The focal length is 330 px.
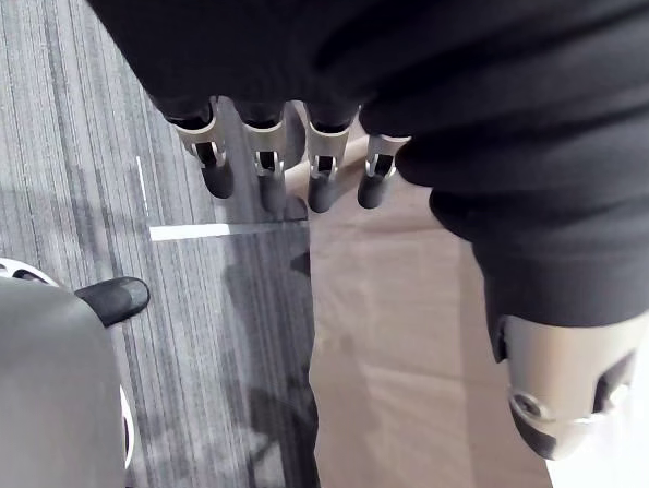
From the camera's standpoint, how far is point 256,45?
66 mm

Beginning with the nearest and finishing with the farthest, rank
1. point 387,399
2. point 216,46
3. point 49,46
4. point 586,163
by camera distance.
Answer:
1. point 586,163
2. point 216,46
3. point 387,399
4. point 49,46

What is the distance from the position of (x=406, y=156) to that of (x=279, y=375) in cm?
63.6

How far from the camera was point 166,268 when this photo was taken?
570mm

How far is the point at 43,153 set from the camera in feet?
1.675

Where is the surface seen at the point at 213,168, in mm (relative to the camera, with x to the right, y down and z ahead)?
(-49, -33, 149)

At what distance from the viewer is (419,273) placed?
0.346m

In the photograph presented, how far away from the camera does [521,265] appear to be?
0.062m

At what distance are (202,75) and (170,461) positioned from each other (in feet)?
2.147

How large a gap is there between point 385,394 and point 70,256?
0.496 m

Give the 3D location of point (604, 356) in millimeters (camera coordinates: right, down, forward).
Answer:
(54, 22, 61)

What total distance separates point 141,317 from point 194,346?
99mm

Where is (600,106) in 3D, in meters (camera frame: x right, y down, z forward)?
(0.038, -0.019, 0.044)

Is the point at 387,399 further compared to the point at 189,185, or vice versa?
the point at 189,185

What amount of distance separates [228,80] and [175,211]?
0.557 metres

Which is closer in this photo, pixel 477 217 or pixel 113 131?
pixel 477 217

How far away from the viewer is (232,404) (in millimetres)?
598

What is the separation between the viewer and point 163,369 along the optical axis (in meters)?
0.556

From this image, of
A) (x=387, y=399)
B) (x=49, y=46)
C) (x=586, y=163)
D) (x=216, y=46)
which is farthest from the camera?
(x=49, y=46)

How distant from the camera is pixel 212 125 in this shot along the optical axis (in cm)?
12.9

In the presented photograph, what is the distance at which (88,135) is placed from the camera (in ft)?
1.762

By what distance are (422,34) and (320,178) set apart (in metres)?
0.127
